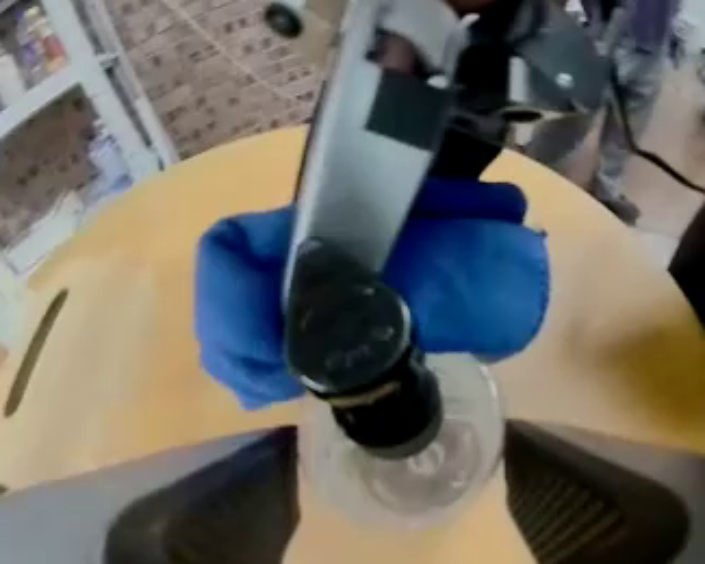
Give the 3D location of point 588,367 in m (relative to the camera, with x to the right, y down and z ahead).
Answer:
(0.160, 0.061, 0.188)

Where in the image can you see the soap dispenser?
(380, 389)

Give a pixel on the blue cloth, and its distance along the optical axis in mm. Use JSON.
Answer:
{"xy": [443, 285], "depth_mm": 113}

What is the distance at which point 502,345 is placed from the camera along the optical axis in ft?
0.371

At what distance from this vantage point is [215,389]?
0.835 ft

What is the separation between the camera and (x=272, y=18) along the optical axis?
12.2cm

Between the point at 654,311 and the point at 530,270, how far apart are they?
0.184 metres

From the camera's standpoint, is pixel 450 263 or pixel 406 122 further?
pixel 450 263

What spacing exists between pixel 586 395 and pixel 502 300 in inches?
5.31

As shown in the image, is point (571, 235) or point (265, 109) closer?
point (571, 235)

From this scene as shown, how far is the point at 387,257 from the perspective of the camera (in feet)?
0.337

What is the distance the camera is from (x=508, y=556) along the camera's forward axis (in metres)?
0.137

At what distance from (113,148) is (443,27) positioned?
3.601 ft

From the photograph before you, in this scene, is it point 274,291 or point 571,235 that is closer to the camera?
point 274,291

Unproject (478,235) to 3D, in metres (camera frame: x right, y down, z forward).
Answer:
(0.047, -0.017, 0.115)

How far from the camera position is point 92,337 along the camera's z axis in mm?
245

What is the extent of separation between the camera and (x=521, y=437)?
6.9 cm

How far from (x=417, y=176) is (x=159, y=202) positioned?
540 mm

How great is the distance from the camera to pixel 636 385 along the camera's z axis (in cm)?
16.9
